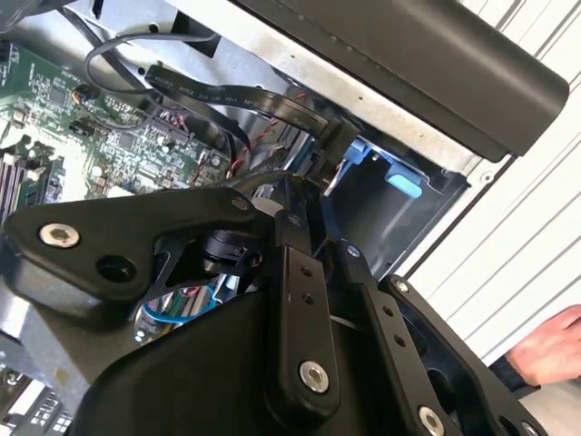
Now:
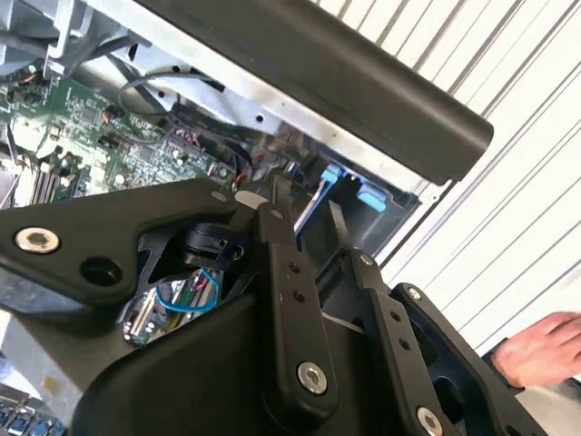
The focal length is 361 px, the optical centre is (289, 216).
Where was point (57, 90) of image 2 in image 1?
[18, 67]
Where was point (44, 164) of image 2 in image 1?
[7, 156]
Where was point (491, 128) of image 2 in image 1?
[566, 87]
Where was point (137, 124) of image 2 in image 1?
[114, 107]
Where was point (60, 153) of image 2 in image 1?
[27, 142]
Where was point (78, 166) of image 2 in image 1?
[49, 158]
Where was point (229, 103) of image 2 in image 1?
[220, 71]
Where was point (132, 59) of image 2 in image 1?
[97, 16]
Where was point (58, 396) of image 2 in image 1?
on the gripper
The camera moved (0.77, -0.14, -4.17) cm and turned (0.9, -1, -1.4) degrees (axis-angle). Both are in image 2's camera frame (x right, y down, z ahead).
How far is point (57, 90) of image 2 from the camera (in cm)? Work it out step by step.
Match in image 1: (18, 67)
Lens distortion: small
Corrected for the turn = (18, 67) rotated by (-0.9, 1, 1.4) degrees = (33, 69)
Disparity in x = 33 - 57 = -24 px
Pixels from centre = 33 - 289 = -256 px
Depth = (focal length * move right - pixels from centre * move ahead) / disparity = (361 * 0.77 - (-256) * (-4.17)) / (-24) = (277.97 - 1067.52) / (-24) = -789.55 / (-24) = 32.9 cm
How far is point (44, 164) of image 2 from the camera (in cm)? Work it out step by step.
Match in image 1: (7, 156)
Lens distortion: small
Corrected for the turn = (7, 156) rotated by (-0.9, 1, 1.4) degrees = (19, 156)
Disparity in x = 19 - 44 = -25 px
Pixels from centre = 19 - 289 = -270 px
Depth = (focal length * move right - pixels from centre * move ahead) / disparity = (361 * 0.77 - (-270) * (-4.17)) / (-25) = (277.97 - 1125.9) / (-25) = -847.93 / (-25) = 33.9 cm
